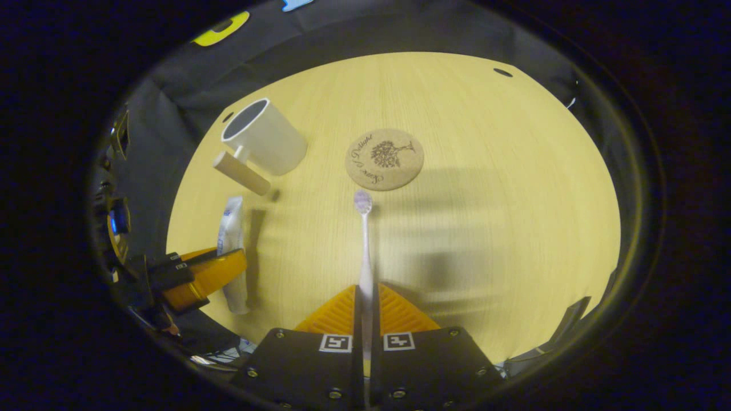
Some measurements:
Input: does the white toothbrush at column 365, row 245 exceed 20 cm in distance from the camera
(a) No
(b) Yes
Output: (a) No
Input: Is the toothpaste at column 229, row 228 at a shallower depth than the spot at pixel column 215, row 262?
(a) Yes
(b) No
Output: (b) No
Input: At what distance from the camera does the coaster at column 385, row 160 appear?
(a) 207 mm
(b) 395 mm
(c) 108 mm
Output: (a) 207 mm
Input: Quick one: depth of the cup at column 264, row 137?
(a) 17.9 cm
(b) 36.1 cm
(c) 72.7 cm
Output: (a) 17.9 cm
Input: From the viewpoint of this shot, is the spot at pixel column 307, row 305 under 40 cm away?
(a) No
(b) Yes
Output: (b) Yes
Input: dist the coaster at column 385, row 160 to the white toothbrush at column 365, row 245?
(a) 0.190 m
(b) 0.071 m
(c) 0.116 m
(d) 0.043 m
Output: (c) 0.116 m
